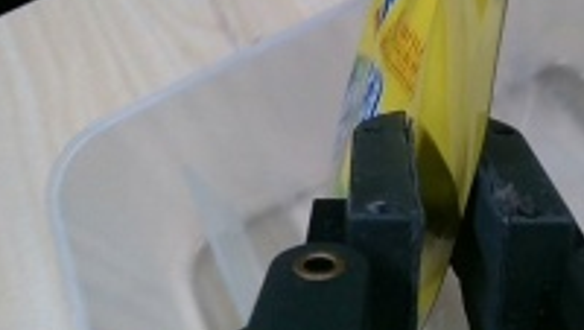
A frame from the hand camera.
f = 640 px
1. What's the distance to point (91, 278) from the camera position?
21cm
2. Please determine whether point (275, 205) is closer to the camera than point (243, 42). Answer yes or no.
Yes
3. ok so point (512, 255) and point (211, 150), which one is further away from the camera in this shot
Point (211, 150)
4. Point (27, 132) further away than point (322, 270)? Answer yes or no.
Yes
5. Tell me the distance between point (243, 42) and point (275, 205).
10cm
